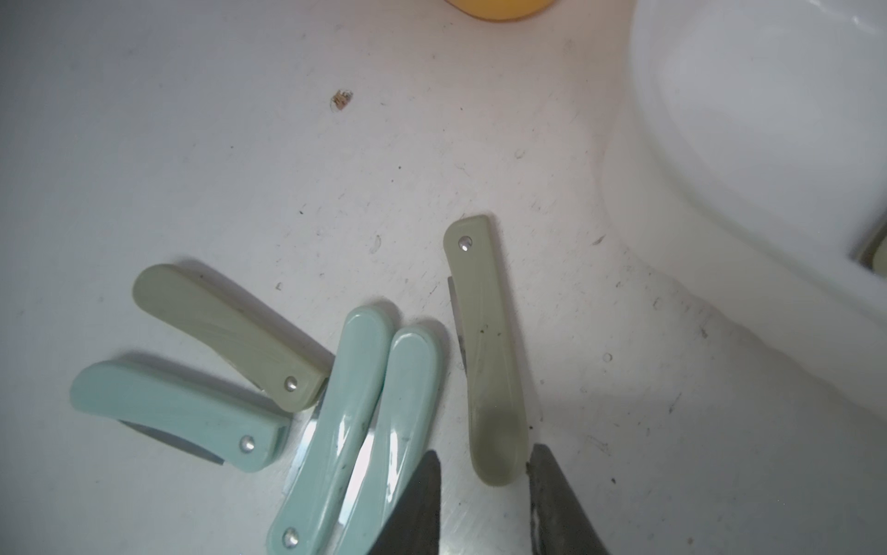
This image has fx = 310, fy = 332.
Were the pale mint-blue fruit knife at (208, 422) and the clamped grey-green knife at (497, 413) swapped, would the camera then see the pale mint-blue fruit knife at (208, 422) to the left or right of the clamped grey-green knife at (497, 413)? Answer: Right
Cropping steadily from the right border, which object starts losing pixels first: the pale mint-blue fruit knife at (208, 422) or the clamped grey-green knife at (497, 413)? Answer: The clamped grey-green knife
